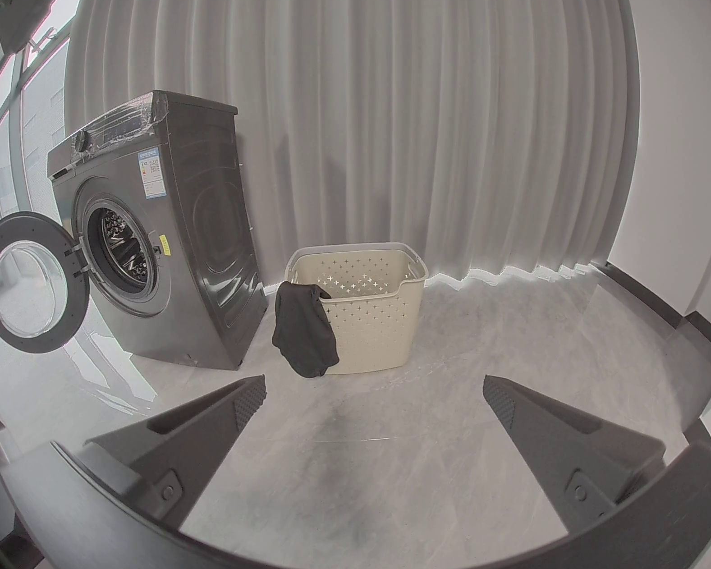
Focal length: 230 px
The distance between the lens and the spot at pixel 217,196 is 61.7 cm.
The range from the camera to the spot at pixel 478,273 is 123.5 cm.
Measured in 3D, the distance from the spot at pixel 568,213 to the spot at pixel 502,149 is 59.6 cm.
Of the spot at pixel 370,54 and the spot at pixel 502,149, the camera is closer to the spot at pixel 370,54.
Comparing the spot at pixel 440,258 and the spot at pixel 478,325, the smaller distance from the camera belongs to the spot at pixel 478,325.
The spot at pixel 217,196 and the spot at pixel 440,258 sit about 100.9 cm from each other.
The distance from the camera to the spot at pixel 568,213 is 97.7 cm.
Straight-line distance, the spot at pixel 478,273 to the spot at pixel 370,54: 121.2 cm.
